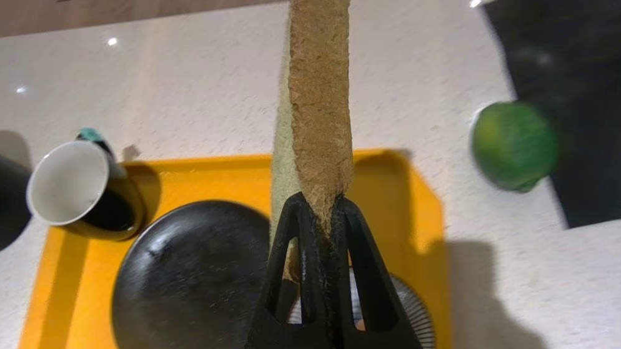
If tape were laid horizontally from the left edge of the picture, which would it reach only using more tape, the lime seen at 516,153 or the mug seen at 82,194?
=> the lime
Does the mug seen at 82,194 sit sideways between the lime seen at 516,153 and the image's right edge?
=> no
